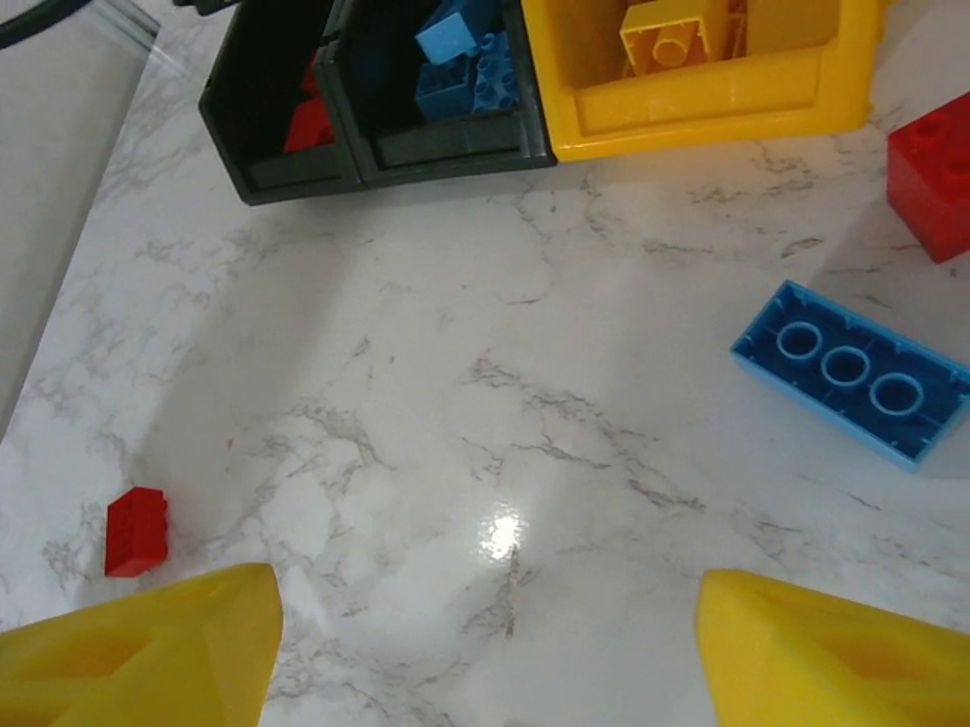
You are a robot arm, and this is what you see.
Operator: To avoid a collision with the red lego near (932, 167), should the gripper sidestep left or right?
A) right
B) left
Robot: B
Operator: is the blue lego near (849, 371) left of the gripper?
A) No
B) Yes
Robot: A
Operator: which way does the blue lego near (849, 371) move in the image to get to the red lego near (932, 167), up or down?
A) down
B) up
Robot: B
